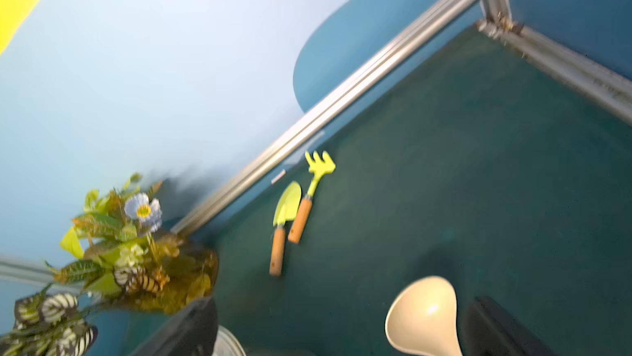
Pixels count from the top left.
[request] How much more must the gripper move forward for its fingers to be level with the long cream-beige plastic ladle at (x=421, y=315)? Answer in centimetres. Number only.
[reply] 15.7
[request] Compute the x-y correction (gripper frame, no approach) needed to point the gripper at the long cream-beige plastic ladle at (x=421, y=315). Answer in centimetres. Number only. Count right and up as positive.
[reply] [10.3, -20.6]
